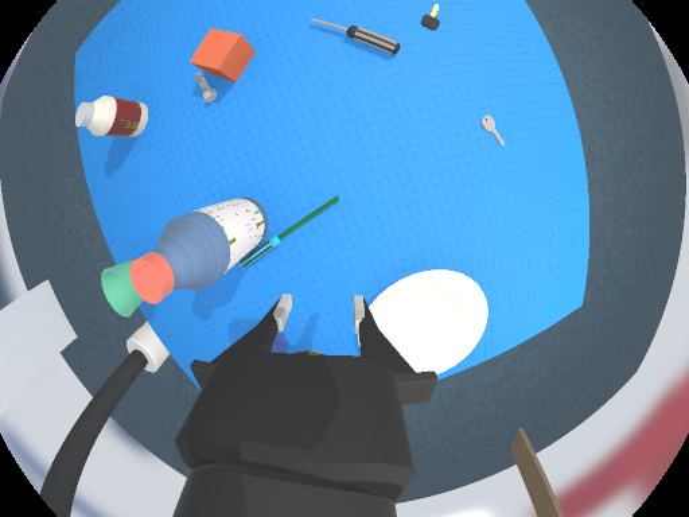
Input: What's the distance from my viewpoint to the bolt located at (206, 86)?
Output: ~20.0 cm.
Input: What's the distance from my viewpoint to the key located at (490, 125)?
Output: ~22.0 cm.
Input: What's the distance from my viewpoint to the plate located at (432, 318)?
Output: ~30.7 cm.
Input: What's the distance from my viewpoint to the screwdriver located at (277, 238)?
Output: ~26.5 cm.
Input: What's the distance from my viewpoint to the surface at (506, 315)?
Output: ~31.3 cm.
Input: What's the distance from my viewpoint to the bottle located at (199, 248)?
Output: ~14.3 cm.
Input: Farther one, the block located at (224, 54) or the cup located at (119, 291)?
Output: The cup.
